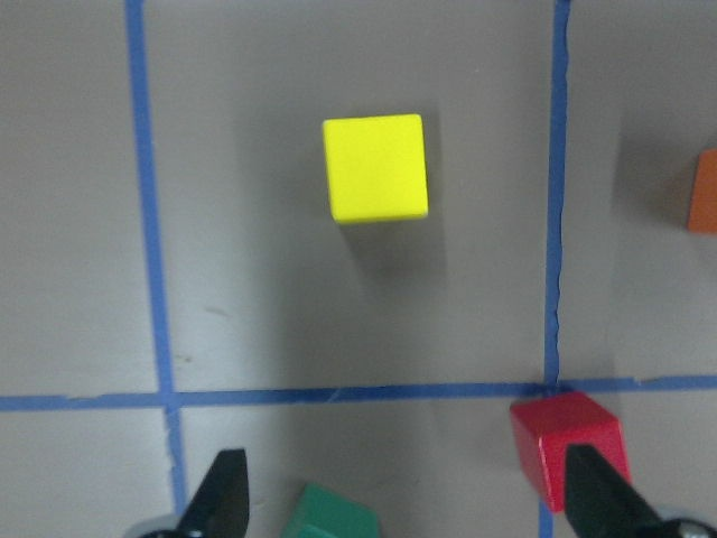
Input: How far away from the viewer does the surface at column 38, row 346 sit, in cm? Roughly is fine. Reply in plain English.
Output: The camera is separated from the surface at column 38, row 346 by 35 cm.
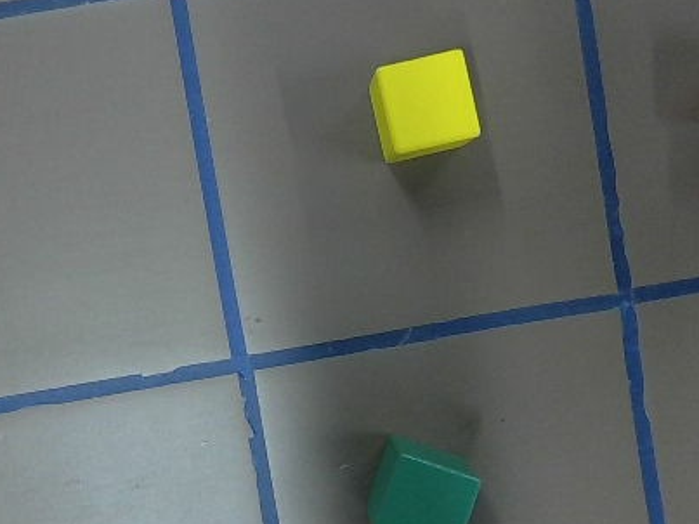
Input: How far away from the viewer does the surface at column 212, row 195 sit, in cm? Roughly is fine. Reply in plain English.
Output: The camera is separated from the surface at column 212, row 195 by 49 cm.
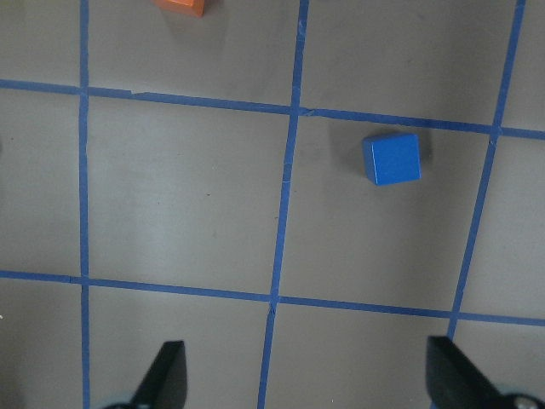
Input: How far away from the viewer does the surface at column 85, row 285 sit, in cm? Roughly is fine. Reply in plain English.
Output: The camera is separated from the surface at column 85, row 285 by 51 cm.
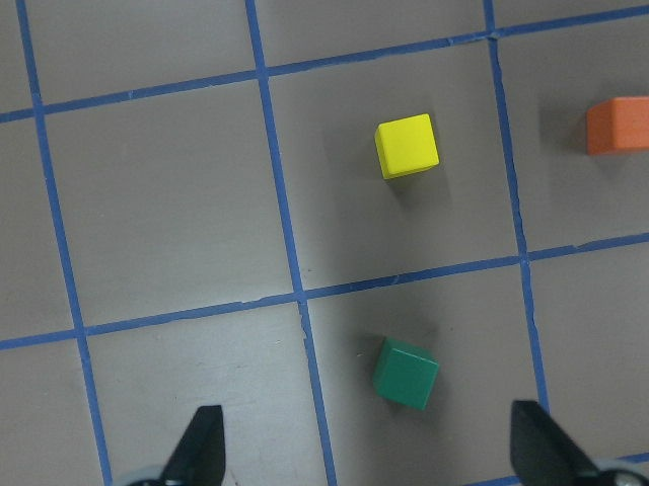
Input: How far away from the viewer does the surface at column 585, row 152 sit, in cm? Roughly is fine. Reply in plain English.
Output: The camera is separated from the surface at column 585, row 152 by 50 cm.
